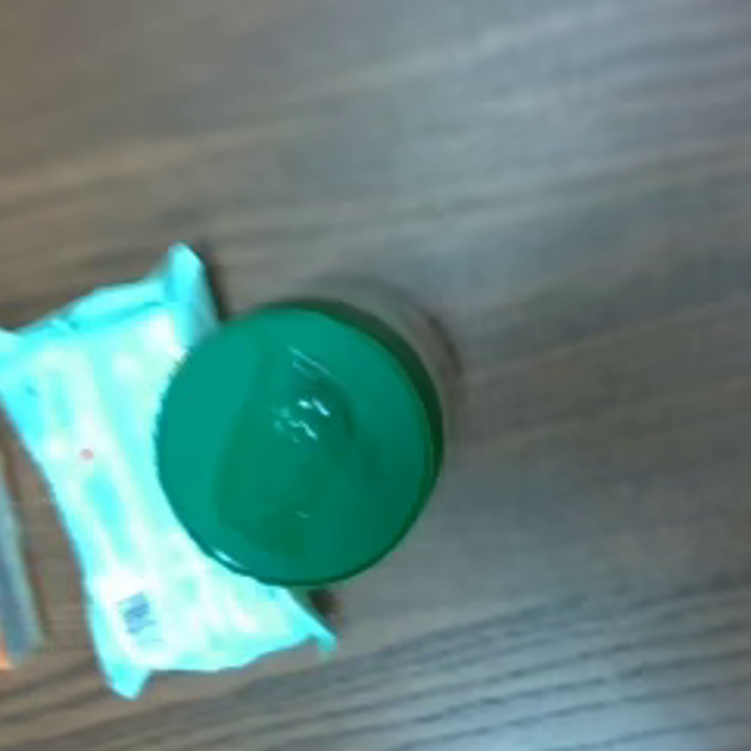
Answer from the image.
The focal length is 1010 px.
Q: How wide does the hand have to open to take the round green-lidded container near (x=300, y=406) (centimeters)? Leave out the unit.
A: 6.6
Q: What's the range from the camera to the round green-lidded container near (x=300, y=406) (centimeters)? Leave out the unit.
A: 23.0
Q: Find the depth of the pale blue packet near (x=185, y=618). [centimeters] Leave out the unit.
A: 32.3
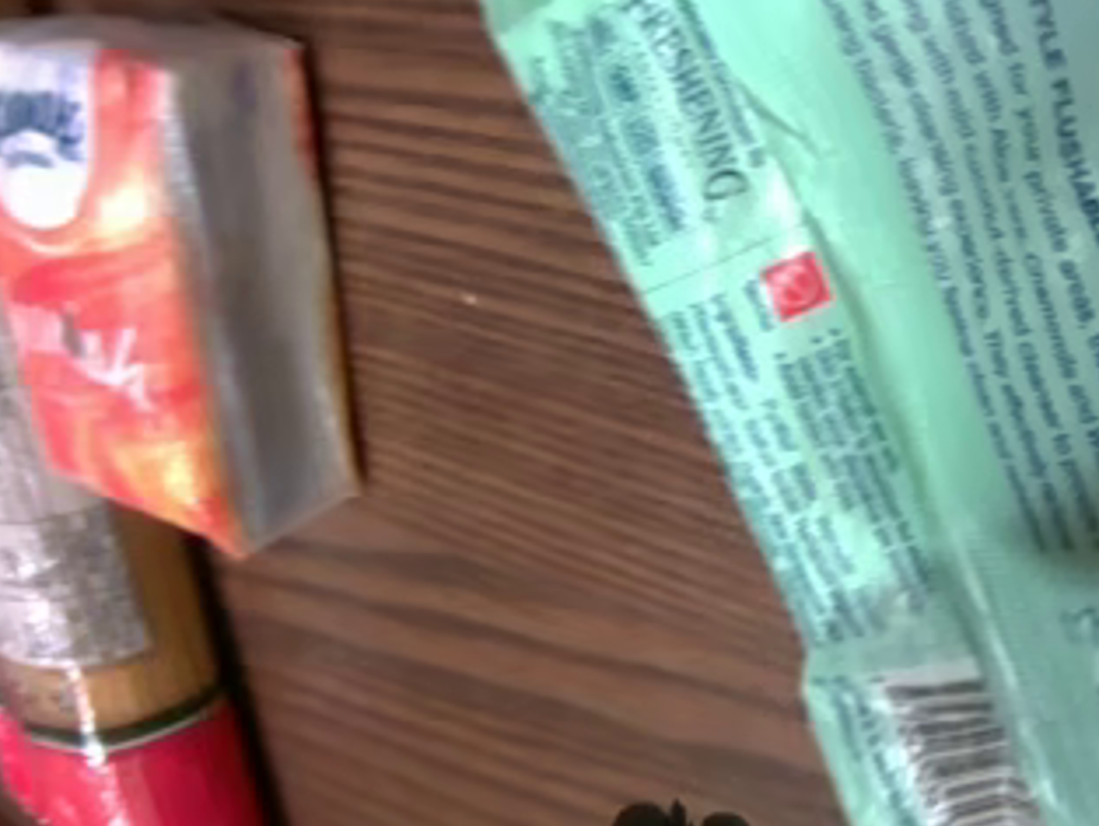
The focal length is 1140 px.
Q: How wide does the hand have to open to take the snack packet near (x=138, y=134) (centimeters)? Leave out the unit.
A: 4.8
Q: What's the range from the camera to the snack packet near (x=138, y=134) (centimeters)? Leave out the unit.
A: 14.5
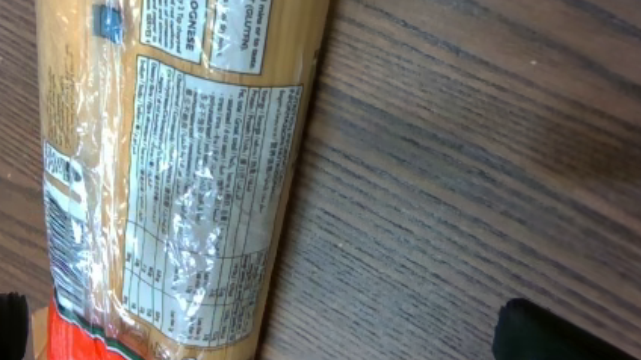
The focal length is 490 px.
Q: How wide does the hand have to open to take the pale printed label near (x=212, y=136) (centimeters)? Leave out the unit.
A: 4.1
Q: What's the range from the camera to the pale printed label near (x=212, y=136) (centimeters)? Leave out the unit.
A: 11.7
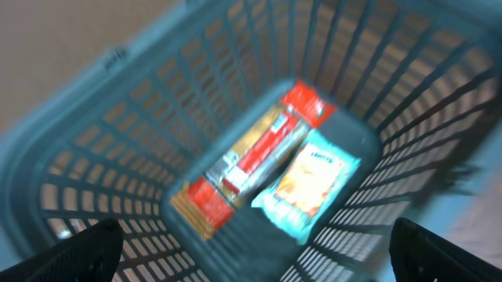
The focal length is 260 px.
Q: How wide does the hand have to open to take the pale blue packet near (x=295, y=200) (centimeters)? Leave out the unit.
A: 6.4
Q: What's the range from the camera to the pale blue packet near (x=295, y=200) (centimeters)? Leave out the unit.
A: 29.3
